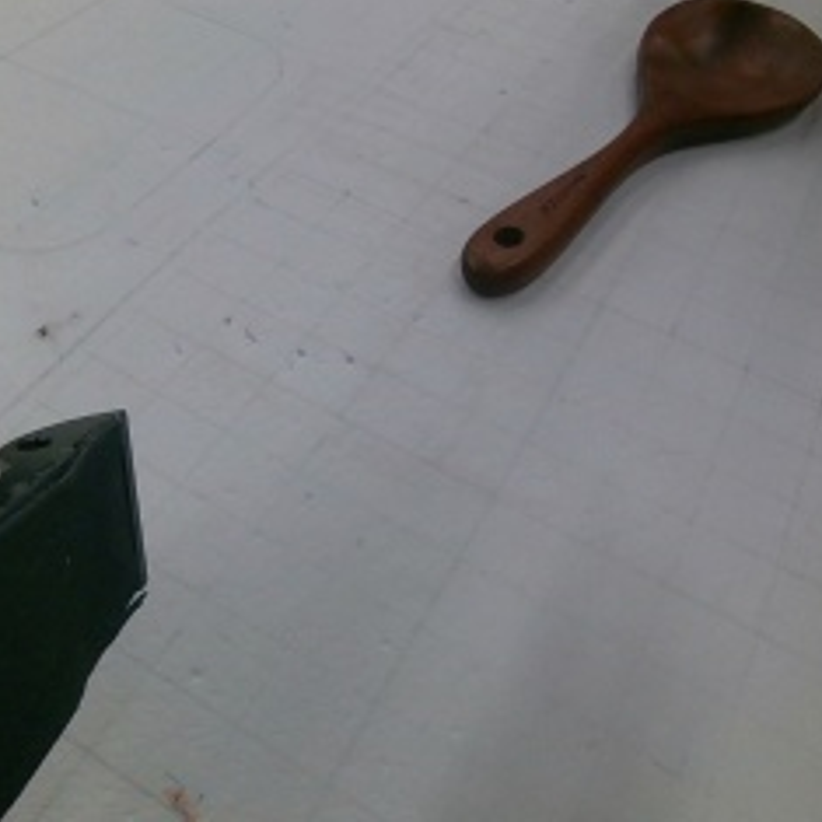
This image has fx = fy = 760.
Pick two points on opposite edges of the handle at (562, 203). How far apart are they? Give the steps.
Actual size ≈ 1.9 cm
Endpoints: (546, 182), (580, 227)
Size in the image = √((580 − 546)² + (227 − 182)²) = 56 px
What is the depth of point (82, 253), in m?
0.239
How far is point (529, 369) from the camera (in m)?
0.225
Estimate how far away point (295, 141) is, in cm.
27.8
